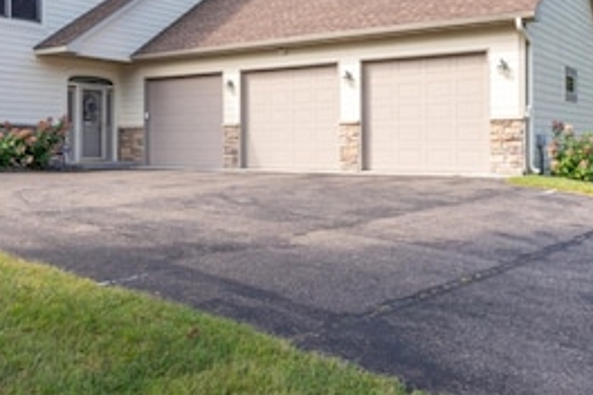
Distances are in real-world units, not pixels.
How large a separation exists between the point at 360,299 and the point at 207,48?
1090 cm

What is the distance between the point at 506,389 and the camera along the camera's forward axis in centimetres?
333

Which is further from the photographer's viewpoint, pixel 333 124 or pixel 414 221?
pixel 333 124

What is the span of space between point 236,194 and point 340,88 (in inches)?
188

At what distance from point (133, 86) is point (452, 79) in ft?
25.6

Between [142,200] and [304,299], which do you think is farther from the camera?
[142,200]

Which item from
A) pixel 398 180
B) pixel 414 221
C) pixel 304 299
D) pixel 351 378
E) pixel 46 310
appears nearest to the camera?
pixel 351 378

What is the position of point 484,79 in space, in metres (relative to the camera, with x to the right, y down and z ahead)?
(3.27, -2.14, 12.21)

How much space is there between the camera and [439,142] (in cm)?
1264

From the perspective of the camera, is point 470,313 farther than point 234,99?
No

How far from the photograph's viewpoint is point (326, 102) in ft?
44.9

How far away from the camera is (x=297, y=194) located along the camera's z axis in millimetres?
9645

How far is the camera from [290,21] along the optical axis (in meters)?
14.2

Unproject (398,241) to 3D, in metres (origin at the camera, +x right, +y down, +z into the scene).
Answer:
(0.90, 0.37, 6.37)

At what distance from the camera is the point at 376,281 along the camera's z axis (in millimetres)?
4971

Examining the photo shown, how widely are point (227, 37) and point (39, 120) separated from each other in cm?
463

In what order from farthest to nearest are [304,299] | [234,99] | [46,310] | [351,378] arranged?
1. [234,99]
2. [304,299]
3. [46,310]
4. [351,378]

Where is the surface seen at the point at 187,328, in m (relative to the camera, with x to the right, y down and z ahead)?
(-0.61, 0.71, 3.71)

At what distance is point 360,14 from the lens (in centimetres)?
1335

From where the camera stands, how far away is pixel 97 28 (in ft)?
47.2

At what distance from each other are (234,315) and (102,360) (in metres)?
1.06

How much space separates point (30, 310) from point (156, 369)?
1066 mm

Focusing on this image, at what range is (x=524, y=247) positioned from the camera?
20.9 ft
